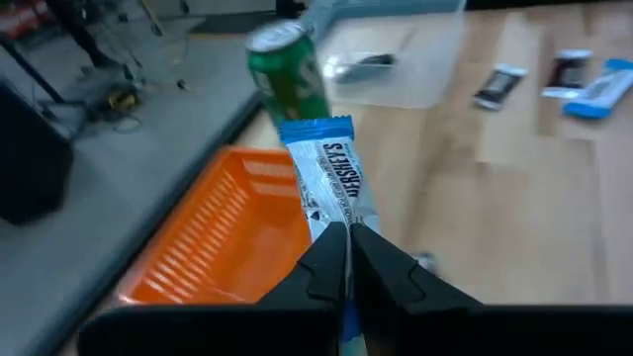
pixel [173, 100] depth (m): 2.4
deeper of the blue-and-white candy bar at [331, 173] and pixel [121, 26]: pixel [121, 26]
nearer the camera, pixel [408, 191] or pixel [122, 18]: pixel [408, 191]
